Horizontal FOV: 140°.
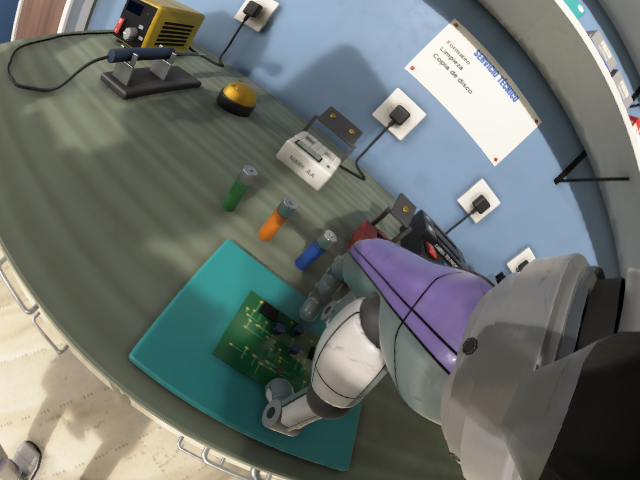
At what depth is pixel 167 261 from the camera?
16.6 centimetres

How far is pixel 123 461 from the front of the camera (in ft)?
1.394

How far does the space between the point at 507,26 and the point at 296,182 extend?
0.552 meters

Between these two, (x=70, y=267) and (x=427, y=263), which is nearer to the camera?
(x=427, y=263)

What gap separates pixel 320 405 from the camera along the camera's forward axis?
9.4 centimetres

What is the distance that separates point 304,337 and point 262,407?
0.066 meters

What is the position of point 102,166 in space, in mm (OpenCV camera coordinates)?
(-188, -63, 165)

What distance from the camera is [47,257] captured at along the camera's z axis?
3.99 inches

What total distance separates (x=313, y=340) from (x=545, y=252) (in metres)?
0.750

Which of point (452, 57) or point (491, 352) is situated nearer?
point (491, 352)

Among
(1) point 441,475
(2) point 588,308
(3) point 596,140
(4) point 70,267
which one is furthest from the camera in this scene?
(3) point 596,140

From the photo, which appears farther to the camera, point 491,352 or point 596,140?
point 596,140

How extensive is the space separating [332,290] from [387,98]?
46.2 centimetres

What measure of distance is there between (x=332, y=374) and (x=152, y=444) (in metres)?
0.917

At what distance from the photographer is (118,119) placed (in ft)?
0.665

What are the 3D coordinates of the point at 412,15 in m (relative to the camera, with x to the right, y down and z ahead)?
(0.189, -0.459, 0.372)

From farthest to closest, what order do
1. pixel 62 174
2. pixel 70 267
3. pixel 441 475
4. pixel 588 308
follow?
pixel 441 475
pixel 62 174
pixel 70 267
pixel 588 308

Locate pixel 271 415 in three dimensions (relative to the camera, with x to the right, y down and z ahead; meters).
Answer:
(-0.024, 0.088, 0.109)

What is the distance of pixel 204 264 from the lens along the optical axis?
7.05 inches

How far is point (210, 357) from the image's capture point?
5.48 inches

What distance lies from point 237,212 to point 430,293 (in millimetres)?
212

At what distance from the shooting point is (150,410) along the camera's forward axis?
10.3cm

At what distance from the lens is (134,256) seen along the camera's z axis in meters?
0.150
